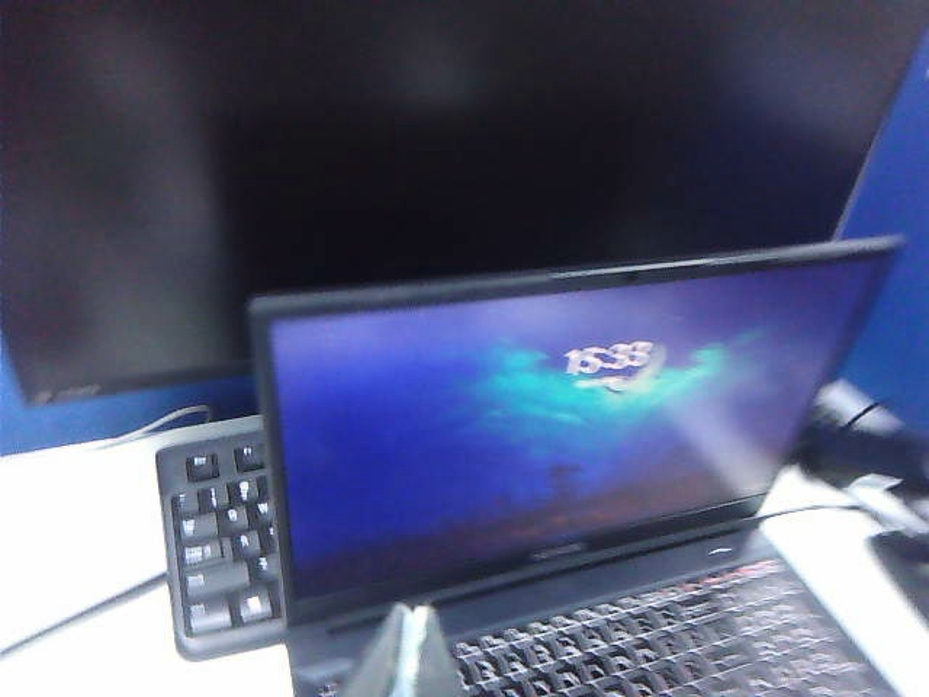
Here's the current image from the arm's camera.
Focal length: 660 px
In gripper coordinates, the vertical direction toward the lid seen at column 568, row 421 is down.
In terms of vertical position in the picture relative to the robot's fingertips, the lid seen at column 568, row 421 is further up.
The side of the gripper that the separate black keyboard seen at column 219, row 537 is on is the left.
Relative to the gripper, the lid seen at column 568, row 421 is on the right.
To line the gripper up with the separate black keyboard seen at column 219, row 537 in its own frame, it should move 16.3 cm to the left and 24.2 cm down.
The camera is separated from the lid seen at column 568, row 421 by 38.0 cm.
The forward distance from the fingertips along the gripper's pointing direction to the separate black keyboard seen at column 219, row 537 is 25.7 cm.
